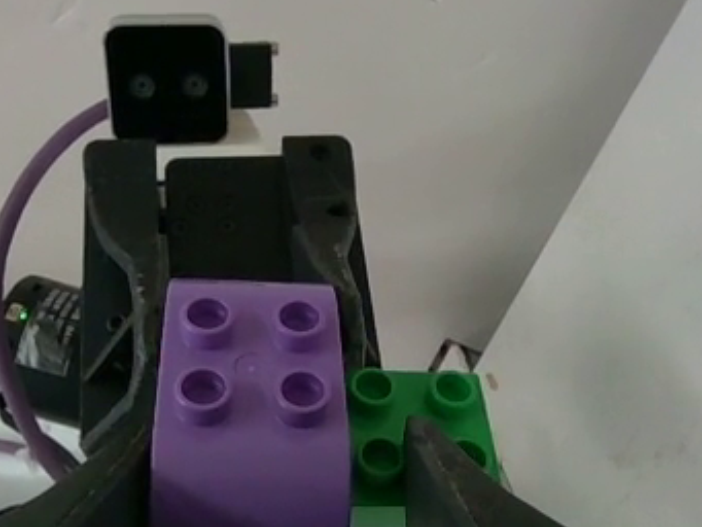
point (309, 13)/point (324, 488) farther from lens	Point (309, 13).
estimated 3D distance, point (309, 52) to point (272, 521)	604mm.
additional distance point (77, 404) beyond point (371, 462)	176mm.
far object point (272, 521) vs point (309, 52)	Point (309, 52).
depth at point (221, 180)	271mm.
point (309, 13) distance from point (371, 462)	585mm.
